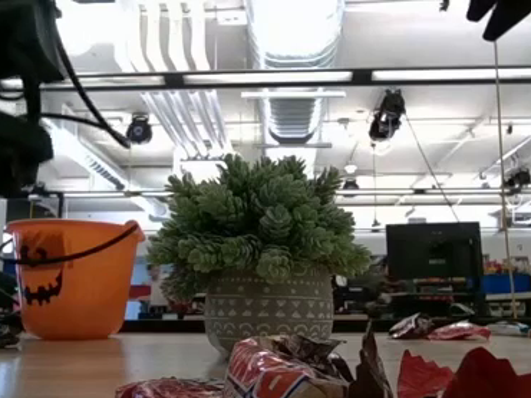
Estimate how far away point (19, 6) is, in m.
0.36
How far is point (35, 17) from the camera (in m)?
0.36
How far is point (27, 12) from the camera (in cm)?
35.7
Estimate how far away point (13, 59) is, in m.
0.37
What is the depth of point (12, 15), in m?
0.36
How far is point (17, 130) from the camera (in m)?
0.33
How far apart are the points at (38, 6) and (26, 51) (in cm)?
3.9
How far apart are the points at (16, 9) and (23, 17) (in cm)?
0.9
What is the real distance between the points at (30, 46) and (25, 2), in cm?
3.2
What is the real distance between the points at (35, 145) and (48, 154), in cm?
1.2
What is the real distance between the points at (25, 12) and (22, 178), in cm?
14.2
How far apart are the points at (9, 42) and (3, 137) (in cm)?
9.6
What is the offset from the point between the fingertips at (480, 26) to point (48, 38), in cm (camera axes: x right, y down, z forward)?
-35.4, 1.6, -1.5
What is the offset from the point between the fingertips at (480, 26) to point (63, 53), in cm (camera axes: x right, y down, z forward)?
-35.4, 1.6, 1.5
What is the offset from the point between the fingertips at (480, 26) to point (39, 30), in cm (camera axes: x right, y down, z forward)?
-35.4, 1.8, -2.9
